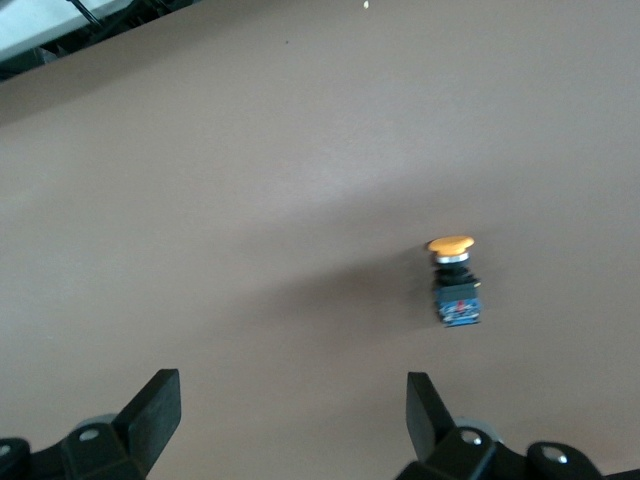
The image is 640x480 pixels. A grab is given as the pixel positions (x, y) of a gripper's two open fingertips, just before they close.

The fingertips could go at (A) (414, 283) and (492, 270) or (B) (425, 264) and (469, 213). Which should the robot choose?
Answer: A

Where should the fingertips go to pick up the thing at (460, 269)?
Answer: [[421, 283], [485, 274]]

